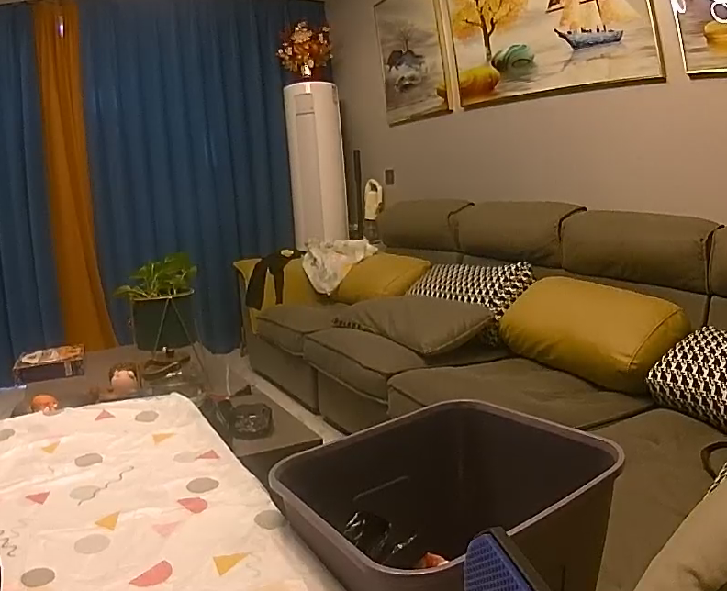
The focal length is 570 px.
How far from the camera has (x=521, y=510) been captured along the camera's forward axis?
1.603 feet

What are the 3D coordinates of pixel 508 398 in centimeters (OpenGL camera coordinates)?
(40.3, -26.5, -149.5)

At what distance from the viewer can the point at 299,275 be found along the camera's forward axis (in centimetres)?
299.3

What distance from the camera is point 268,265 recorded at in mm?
2982

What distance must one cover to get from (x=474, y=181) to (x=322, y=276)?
91.9 centimetres

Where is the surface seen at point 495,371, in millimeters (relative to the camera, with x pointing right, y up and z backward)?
(417, -223, -1738)

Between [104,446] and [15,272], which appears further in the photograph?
[15,272]

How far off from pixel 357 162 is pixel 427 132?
0.78 m

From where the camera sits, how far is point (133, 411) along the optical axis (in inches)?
27.94

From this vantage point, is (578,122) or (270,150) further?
(270,150)

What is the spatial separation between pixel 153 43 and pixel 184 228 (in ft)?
4.05

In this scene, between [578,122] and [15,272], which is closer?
[578,122]

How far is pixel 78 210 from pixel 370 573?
3.24 m

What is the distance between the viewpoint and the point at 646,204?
1.93m

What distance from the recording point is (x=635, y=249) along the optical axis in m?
1.79

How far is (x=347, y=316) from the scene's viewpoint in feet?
7.77

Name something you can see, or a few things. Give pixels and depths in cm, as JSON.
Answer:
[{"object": "dark grey trash bin", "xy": [453, 500], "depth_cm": 55.0}, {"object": "grey sofa", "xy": [527, 394], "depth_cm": 153.7}]

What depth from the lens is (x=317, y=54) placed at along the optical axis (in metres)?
3.44
